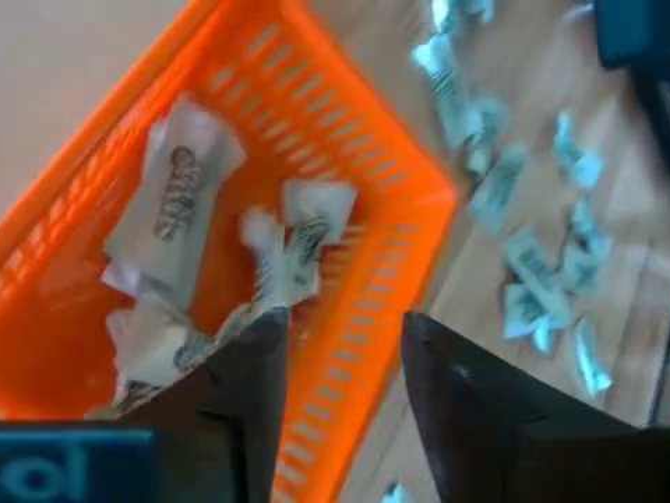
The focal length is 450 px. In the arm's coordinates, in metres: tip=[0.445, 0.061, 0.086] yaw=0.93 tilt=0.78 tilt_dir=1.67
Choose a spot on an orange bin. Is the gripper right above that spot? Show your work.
Orange bin: at (2, 355)
Spot straight below the gripper: (215, 330)
Gap right in the picture ≈ -0.067 m
Gap up in the picture ≈ -0.007 m
Picture right, in the arm's axes = (cos(yaw), sin(yaw)) = (cos(0.93), sin(0.93)) = (0.598, 0.802)
Picture up, in the arm's axes = (-sin(yaw), cos(yaw)) = (-0.802, 0.598)
Move = gap right * picture right + gap up * picture up = -0.067 * (0.598, 0.802) + (-0.007) * (-0.802, 0.598) = (-0.034, -0.058) m
Target = tip + move = (0.445, 0.061) + (-0.034, -0.058) = (0.411, 0.003) m
Length of the move = sqrt((-0.034)^2 + (-0.058)^2) = 0.067 m
Lined up (within 0.02 m)? 0.067 >= 0.02, so no
